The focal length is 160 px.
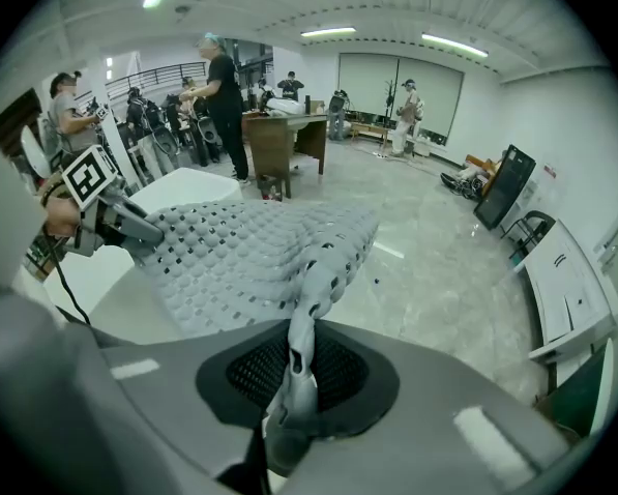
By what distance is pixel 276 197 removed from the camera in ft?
4.79

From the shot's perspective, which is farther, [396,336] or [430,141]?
[430,141]

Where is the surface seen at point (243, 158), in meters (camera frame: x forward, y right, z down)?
(1.550, -0.751, -1.022)

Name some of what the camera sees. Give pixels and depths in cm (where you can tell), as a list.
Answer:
- mat [249, 255]
- wooden desk [285, 136]: 112.6 cm

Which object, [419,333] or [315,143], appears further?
[315,143]

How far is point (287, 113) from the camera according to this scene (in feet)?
3.77

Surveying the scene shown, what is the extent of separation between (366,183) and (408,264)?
1208 mm

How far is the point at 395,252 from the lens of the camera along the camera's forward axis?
104.0cm

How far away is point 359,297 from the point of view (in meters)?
0.82

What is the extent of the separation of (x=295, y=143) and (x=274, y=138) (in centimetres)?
81.5

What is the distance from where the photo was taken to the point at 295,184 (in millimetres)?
1707

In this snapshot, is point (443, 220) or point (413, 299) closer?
point (413, 299)

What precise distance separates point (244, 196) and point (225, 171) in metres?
0.98

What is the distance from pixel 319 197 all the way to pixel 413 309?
1.25 meters

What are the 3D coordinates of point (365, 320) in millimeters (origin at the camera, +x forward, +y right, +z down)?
(734, 292, 374)

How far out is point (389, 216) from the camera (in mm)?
1319

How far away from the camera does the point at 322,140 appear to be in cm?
164.4

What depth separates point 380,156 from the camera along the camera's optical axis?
8.808ft
